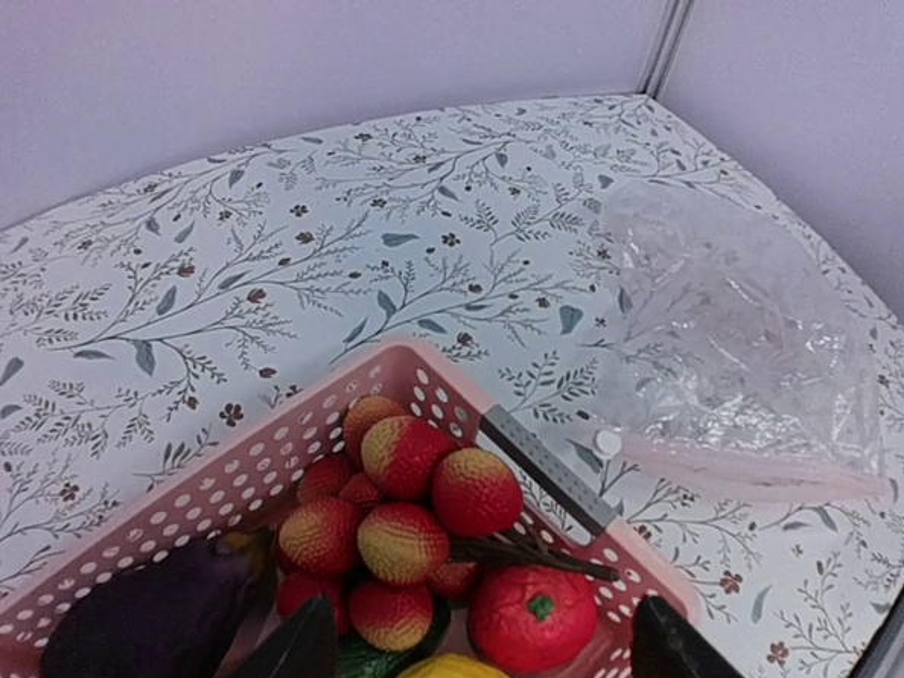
(1) If you read the photo like a line of English text, does the pink basket at pixel [241, 486] come after or before the middle?
Solution: before
(2) Would a gripper nudging the pink basket at pixel [241, 486] straight to the image's vertical midline push it left or right?
Solution: right
